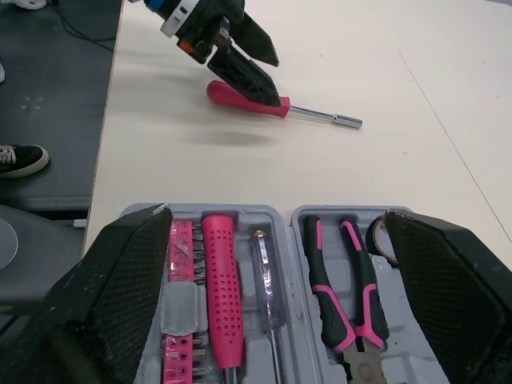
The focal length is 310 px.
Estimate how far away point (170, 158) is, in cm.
28.6
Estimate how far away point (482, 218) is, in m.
0.33
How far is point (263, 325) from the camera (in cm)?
21.0
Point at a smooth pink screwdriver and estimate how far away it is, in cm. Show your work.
Location: (221, 94)
Opposite edges: (206, 89), (360, 126)
Span in the image = √((360 − 206)² + (126 − 89)²) = 158 px
True span ≈ 17.5 cm
Depth = focal length × true span / span in the image = 310 × 17.5 / 158 = 34.3 cm
